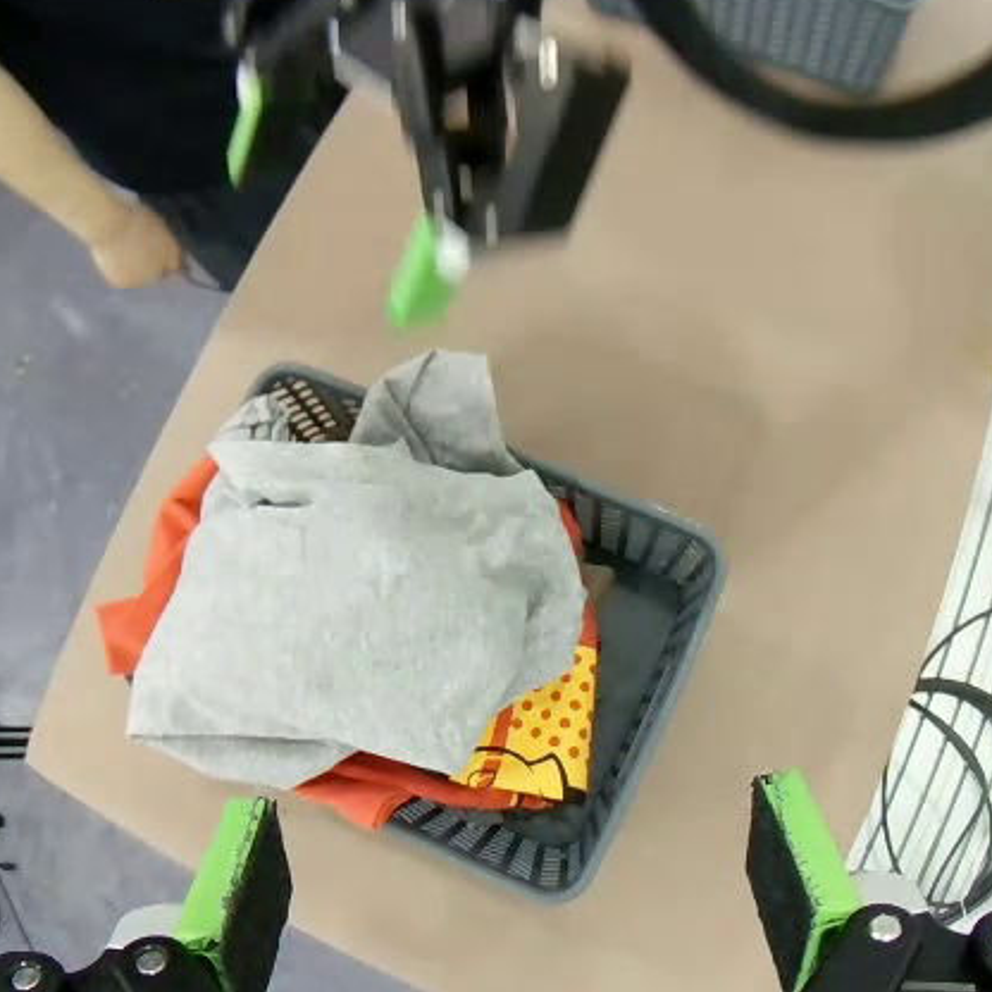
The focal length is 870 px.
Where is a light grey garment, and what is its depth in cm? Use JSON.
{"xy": [373, 597], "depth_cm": 38.0}
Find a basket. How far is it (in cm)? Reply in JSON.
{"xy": [828, 22], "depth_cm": 56.7}
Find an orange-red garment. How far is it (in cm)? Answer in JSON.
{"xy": [368, 788], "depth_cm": 43.8}
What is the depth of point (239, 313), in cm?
66.4
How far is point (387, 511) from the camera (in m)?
0.38
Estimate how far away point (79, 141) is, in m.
0.73
